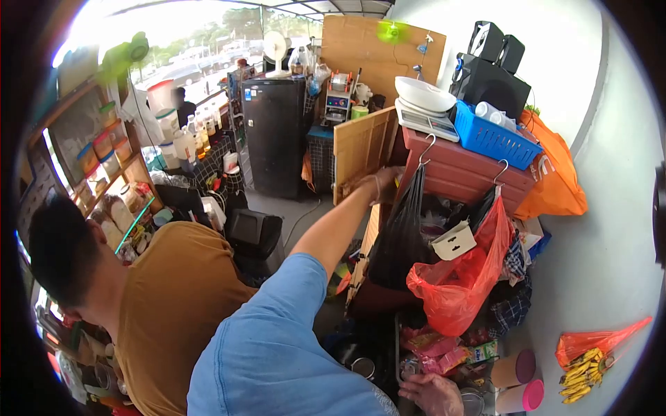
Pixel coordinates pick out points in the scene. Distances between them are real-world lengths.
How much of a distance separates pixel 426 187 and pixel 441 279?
0.756 ft

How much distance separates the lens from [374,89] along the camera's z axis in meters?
1.898

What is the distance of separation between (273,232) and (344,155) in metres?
0.960

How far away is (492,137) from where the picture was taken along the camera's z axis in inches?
14.90

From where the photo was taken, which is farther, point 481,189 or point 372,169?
point 372,169

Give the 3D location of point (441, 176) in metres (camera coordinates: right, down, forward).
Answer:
(0.229, -0.089, 0.459)

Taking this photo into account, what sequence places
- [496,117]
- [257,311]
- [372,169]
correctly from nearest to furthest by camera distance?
1. [257,311]
2. [496,117]
3. [372,169]

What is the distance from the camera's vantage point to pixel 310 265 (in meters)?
0.361

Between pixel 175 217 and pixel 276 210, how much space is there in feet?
5.154

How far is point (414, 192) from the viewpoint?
0.442 meters

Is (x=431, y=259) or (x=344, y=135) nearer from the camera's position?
(x=431, y=259)

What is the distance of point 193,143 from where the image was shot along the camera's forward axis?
771 millimetres

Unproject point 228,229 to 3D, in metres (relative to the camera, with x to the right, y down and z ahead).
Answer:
(-0.751, 0.092, 1.244)

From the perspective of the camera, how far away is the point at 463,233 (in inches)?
17.41

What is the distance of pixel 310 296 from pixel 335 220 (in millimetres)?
185

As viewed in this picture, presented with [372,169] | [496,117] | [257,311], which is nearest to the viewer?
[257,311]

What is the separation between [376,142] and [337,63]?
1605 millimetres

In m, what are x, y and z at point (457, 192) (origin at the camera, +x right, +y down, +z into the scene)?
(0.276, -0.055, 0.465)

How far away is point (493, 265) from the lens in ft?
1.255

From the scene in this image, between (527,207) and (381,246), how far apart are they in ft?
1.721

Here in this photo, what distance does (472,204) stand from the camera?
47.2 centimetres

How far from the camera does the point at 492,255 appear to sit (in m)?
0.387

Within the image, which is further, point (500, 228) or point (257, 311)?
point (500, 228)
